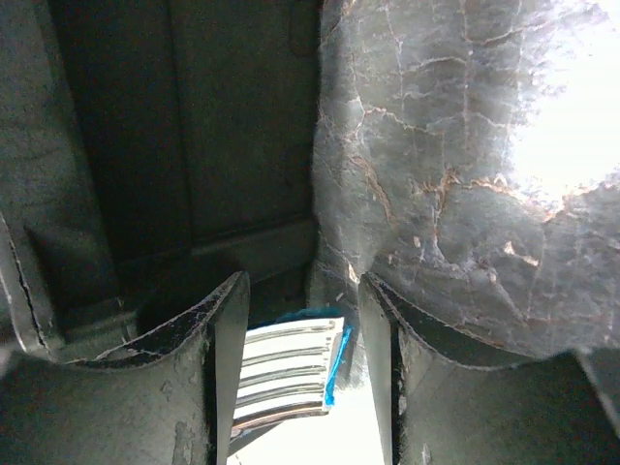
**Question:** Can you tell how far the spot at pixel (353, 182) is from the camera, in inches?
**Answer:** About 5.8 in

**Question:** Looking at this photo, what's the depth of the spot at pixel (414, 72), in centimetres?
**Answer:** About 11.0 cm

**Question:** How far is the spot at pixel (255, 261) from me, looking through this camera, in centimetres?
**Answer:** About 15.2 cm

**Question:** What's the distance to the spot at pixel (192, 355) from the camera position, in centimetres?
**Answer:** About 7.6 cm

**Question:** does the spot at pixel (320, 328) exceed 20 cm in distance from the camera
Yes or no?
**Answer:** No

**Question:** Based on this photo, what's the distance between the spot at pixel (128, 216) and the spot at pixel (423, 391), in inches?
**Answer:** About 3.7 in

